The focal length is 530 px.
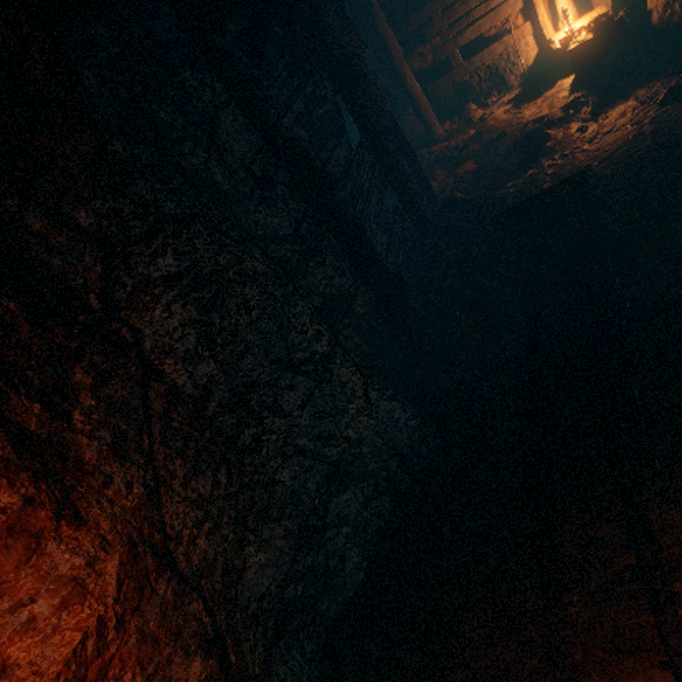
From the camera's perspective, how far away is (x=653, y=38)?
934 cm

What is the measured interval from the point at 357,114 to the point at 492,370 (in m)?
4.12

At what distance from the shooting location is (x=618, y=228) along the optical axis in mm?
6366

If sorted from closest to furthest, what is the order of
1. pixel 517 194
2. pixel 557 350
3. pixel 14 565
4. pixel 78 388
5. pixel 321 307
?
pixel 14 565, pixel 78 388, pixel 557 350, pixel 321 307, pixel 517 194

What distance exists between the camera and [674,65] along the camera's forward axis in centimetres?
870

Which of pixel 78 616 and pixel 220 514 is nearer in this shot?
pixel 78 616

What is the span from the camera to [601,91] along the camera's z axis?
9508 millimetres

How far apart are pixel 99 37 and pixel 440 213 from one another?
6.32 metres

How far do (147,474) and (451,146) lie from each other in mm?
11107

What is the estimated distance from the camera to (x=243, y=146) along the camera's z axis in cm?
573

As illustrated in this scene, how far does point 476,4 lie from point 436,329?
8460mm

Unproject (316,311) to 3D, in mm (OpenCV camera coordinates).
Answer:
(-229, -269, 5640)

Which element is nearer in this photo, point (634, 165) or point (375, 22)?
point (634, 165)

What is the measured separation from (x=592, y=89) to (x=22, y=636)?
1098 cm

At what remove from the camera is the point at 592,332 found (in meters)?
5.25

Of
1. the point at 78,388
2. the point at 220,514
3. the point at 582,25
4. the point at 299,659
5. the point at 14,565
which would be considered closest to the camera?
the point at 14,565

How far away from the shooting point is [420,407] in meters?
6.21

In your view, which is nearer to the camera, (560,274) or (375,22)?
(560,274)

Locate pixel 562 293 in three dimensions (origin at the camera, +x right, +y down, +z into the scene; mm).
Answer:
(2636, -546, 6130)

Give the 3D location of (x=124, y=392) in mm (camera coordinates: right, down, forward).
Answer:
(-1347, 353, 3521)

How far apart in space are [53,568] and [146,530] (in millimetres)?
700

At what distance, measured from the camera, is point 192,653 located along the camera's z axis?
3.02 m

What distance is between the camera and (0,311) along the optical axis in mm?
3018
